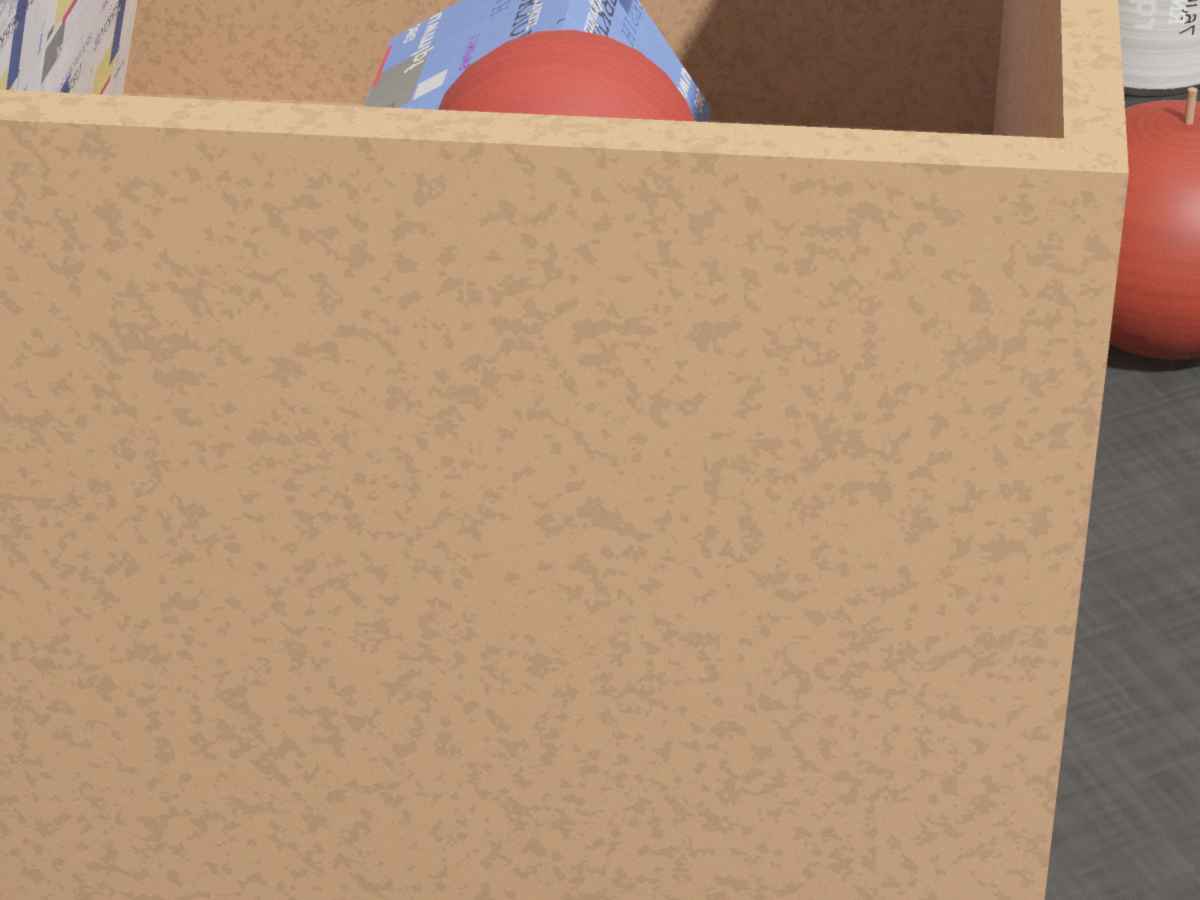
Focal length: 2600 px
Question: distance from the spot at 307,478 to the spot at 453,329?
a: 1.7 in b: 1.1 in
Answer: a

Question: how far between the spot at 439,478 and the spot at 182,806
a: 2.9 in b: 4.1 in
Answer: b

Question: How far is the spot at 421,174 away from the spot at 608,310?
a: 1.5 in b: 0.7 in
Answer: a

Question: Would you say the spot at 182,806 sits under 12 in away from the camera?
a: Yes b: No
Answer: b

Question: Report the depth value at the spot at 608,310.
a: 6.2 in b: 17.0 in c: 28.2 in d: 10.3 in
Answer: b

Question: What depth does the camera see the spot at 421,174 at?
a: 16.6 in b: 10.4 in
Answer: a

